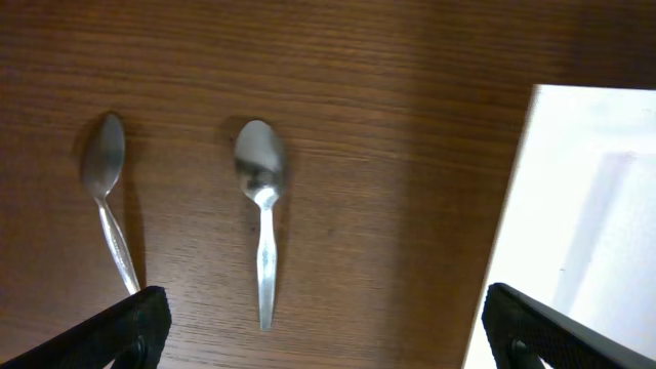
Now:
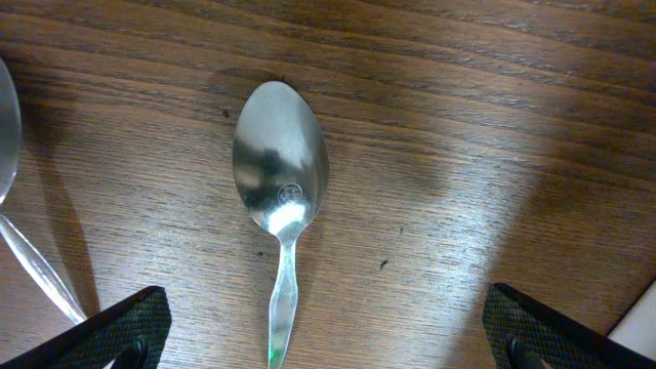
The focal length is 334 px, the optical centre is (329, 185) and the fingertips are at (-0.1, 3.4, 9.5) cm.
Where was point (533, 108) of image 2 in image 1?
[396, 127]
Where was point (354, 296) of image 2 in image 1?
[314, 259]
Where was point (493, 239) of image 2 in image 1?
[393, 210]
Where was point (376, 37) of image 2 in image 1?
[307, 95]
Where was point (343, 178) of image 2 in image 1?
[298, 174]
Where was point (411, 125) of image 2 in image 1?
[332, 140]
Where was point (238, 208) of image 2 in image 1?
[238, 197]
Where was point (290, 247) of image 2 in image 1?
[267, 211]
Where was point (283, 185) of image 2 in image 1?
[262, 175]
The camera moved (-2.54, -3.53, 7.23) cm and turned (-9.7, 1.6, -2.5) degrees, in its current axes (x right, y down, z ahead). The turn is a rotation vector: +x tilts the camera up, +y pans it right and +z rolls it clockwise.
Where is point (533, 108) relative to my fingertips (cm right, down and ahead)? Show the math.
Same point in image 1: (396, 127)
Lens distortion: small
Without the rotation = (396, 127) rotated by (9.7, -1.6, 2.5) degrees = (393, 70)
Parallax in x = 393 - 533 = -140 px
Pixels from centre = 393 - 329 = 64 px
Depth = (focal length * move right - pixels from centre * move ahead) / parallax = (334 * (-2.54) - 64 * 7.23) / (-140) = (-848.36 - 462.72) / (-140) = -1311.08 / (-140) = 9.4 cm
Right of the camera = (x - centre x) * depth / focal length = (533 - 329) * 9.4 / 334 = 5.7 cm
Down from the camera = (y - centre y) * depth / focal length = (108 - 185) * 9.4 / 334 = -2.2 cm
From the fingertips = (right, down, depth) - fingertips = (5.7, -2.2, 9.4) - (-0.1, 3.4, 9.5) = (5.8, -5.6, -0.1) cm
Between the fingers? no
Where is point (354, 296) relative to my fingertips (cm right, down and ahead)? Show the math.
Same point in image 1: (314, 259)
Lens distortion: small
Without the rotation = (314, 259) rotated by (9.7, -1.6, 2.5) degrees = (303, 200)
Parallax in y = 200 - 296 = -96 px
Pixels from centre = 200 - 185 = 15 px
Depth = (focal length * move down - pixels from centre * move ahead) / parallax = (334 * (-3.53) - 15 * 7.23) / (-96) = (-1179.02 - 108.45) / (-96) = -1287.47 / (-96) = 13.4 cm
Right of the camera = (x - centre x) * depth / focal length = (354 - 329) * 13.4 / 334 = 1.0 cm
Down from the camera = (y - centre y) * depth / focal length = (296 - 185) * 13.4 / 334 = 4.5 cm
From the fingertips = (right, down, depth) - fingertips = (1.0, 4.5, 13.4) - (-0.1, 3.4, 9.5) = (1.1, 1.1, 3.9) cm
Between the fingers? no
